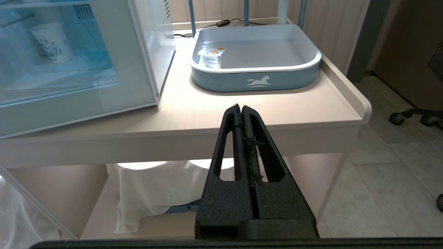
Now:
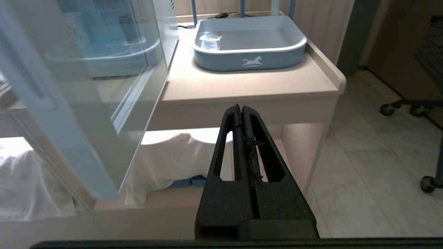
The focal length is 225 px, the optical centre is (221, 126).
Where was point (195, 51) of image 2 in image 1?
[192, 68]
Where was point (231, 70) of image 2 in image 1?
[235, 90]
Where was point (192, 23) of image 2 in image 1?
[191, 31]
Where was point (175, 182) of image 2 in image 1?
[171, 208]
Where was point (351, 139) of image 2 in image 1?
[360, 151]
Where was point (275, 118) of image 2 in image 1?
[286, 149]
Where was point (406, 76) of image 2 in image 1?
[416, 83]
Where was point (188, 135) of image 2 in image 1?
hidden
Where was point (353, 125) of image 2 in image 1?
[362, 135]
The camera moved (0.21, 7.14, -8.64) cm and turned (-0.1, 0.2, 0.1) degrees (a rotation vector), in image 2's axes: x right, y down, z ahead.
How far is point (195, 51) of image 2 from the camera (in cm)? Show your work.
Same point in image 1: (192, 68)
Lens distortion: small
Corrected for the turn = (192, 68) rotated by (0.1, -0.2, -0.1) degrees = (191, 68)
Disparity in y = 68 - 51 = 17 px
Pixels from centre = 68 - 126 = -58 px
Depth = (focal length * move down - pixels from centre * move ahead) / disparity = (225 * 7.14 - (-58) * (-8.64)) / 17 = (1606.5 - 501.12) / 17 = 1105.38 / 17 = 65.0 cm
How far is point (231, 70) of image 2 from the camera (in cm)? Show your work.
Same point in image 1: (235, 90)
Lens distortion: small
Corrected for the turn = (235, 90) rotated by (0.1, -0.2, -0.1) degrees = (234, 90)
Disparity in y = 90 - 70 = 20 px
Pixels from centre = 90 - 126 = -36 px
Depth = (focal length * move down - pixels from centre * move ahead) / disparity = (225 * 7.14 - (-36) * (-8.64)) / 20 = (1606.5 - 311.04) / 20 = 1295.46 / 20 = 64.8 cm
